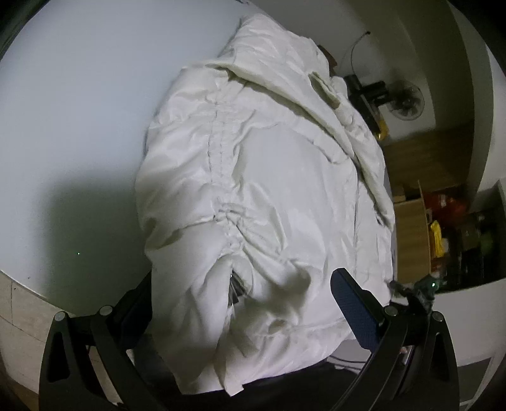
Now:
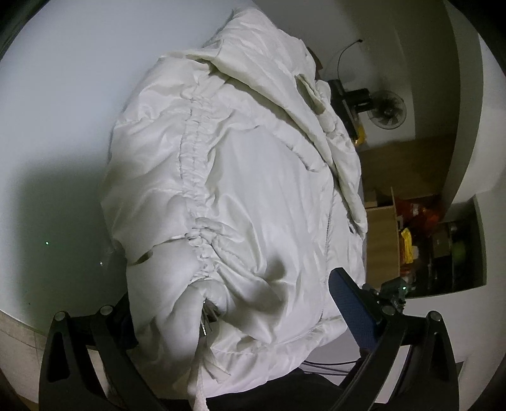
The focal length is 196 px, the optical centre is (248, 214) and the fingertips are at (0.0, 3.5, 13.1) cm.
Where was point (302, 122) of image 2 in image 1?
[319, 117]
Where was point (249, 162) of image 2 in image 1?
[271, 155]
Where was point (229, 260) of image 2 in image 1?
[253, 240]
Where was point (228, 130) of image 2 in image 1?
[250, 128]
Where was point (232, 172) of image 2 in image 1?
[256, 164]
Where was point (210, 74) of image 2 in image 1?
[229, 79]
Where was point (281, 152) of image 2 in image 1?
[302, 146]
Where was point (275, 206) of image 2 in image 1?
[298, 194]
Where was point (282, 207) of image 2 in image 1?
[305, 195]
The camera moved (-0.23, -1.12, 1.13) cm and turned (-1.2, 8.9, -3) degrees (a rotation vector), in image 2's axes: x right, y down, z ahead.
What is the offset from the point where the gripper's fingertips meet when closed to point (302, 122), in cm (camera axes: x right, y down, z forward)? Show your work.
Match in image 1: (319, 117)
Lens distortion: too large to triangulate
Depth ≈ 18.0 cm
Right of the camera ≈ 5.5 cm
Down from the camera ≈ -9.4 cm
Offset = (right, down, depth) − fingertips = (5.5, -9.4, 18.0) − (0.0, 3.5, 13.1) = (5.5, -12.9, 4.9) cm
Is that point where the fingertips would close? no
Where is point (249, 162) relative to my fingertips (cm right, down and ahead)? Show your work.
Match in image 1: (271, 155)
Lens distortion: too large to triangulate
Depth ≈ 12.7 cm
Right of the camera = (x − centre x) × depth ÷ focal length = (249 − 248) × 12.7 ÷ 196 = 0.1 cm
Down from the camera = (y − centre y) × depth ÷ focal length = (162 − 214) × 12.7 ÷ 196 = -3.4 cm
Offset = (right, down, depth) − fingertips = (0.1, -3.4, 12.7) − (0.0, 3.5, 13.1) = (0.1, -6.9, -0.4) cm
Is that point where the fingertips would close? no
